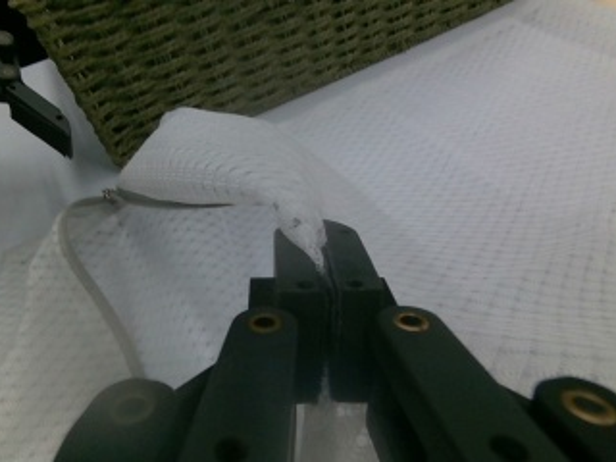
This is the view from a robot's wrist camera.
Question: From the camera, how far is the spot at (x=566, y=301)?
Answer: ~19.5cm.

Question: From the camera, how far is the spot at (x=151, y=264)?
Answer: ~20.5cm.

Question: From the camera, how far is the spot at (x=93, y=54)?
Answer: ~23.6cm.

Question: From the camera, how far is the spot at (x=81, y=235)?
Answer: ~22.2cm.

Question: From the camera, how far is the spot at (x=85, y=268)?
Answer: ~21.1cm.

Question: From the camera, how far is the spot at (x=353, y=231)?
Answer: ~11.1cm.

